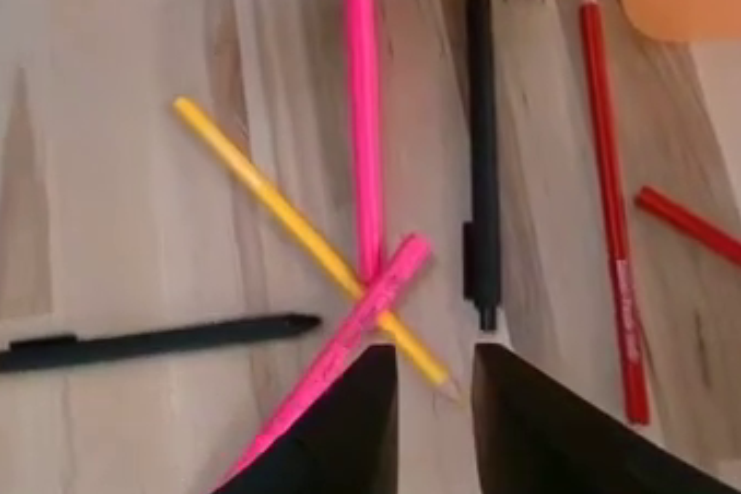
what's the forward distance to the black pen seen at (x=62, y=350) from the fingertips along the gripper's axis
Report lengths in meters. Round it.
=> 0.16 meters.
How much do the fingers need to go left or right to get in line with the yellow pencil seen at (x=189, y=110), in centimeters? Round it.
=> Left: 9 centimeters.
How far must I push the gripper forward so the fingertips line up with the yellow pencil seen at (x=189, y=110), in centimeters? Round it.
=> 21 centimeters.
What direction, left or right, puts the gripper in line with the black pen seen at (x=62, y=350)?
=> Left.
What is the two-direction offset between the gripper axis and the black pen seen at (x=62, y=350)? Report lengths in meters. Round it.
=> Left: 0.14 meters; down: 0.08 meters.
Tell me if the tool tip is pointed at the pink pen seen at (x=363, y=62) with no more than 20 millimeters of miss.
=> No.
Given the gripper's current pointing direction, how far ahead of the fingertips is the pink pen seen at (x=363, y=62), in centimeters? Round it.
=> 20 centimeters.
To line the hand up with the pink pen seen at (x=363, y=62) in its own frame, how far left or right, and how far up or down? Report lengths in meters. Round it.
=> Left: 0.02 meters; up: 0.03 meters.
